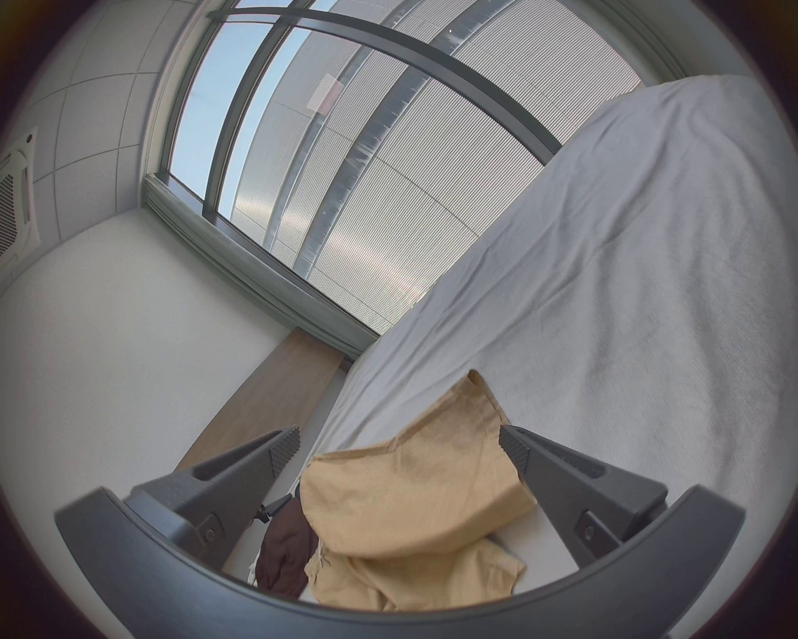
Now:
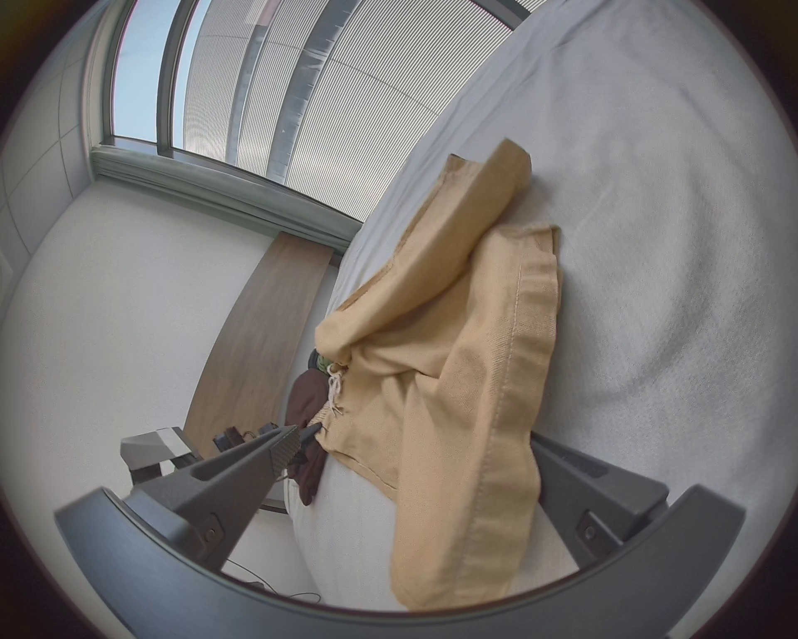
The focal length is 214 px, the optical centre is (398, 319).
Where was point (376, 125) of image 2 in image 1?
[403, 250]
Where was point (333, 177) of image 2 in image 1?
[356, 289]
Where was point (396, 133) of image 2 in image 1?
[421, 260]
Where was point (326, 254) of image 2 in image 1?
[337, 359]
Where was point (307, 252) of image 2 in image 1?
[318, 353]
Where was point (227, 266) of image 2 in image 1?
[238, 348]
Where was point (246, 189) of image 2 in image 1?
[273, 281]
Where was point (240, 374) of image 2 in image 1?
hidden
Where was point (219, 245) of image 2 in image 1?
[236, 323]
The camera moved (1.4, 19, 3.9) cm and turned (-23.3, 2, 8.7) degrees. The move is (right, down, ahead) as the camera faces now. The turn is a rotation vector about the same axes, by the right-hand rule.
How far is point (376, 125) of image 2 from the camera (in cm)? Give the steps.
Match in image 1: (403, 250)
Lens distortion: too large to triangulate
Depth ≈ 84.1 cm
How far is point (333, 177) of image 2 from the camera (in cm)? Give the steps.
Match in image 1: (356, 289)
Lens distortion: too large to triangulate
Depth ≈ 108.0 cm
